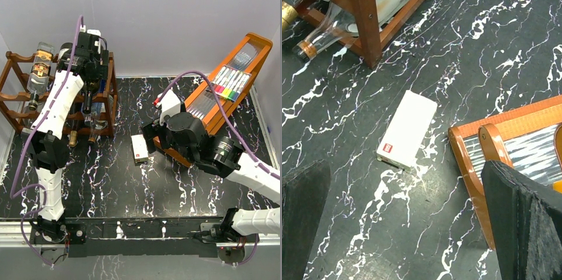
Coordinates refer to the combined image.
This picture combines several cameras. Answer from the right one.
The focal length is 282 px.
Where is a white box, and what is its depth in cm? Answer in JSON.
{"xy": [407, 129], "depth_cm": 42.4}
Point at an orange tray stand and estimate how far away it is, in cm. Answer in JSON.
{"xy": [535, 113], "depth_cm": 31.0}
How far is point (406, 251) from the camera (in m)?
0.410
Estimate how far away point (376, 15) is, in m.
0.383
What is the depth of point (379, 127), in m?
0.460
